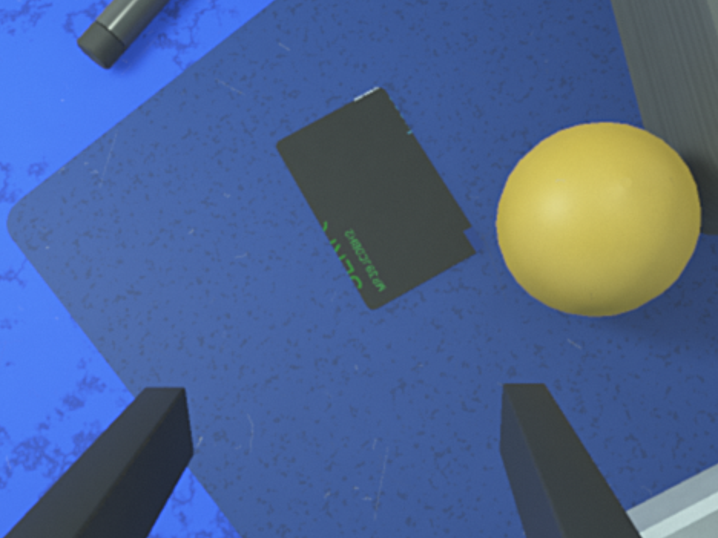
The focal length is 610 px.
I'd like to know the distance between the card located at column 378, row 198 and the ball located at column 599, row 219. [mm] No need to be exact. Don't use digits. One hundred millimetres.
What depth would a depth sensor at the camera report for pixel column 545, row 235? [mm] No need to be exact. Don't use digits. One hundred eighty-nine millimetres.
Tell me the distance between the camera and the card located at column 378, row 198. [mm] No need to be exact. Don't use digits. Two hundred fifty-six millimetres.
What's the range from the camera to the ball located at column 599, row 219? [mm] No need to be exact. Don't use digits. One hundred eighty millimetres.
Which is the more distant of pixel column 599, row 239 and pixel column 691, row 11? Pixel column 691, row 11.
From the camera, how far is pixel column 434, row 370? [mm] No need to be exact. Don't use digits. Two hundred thirty-six millimetres.
Check: pixel column 250, row 178 nearer than 500 millimetres to camera? (Y/N) Y.
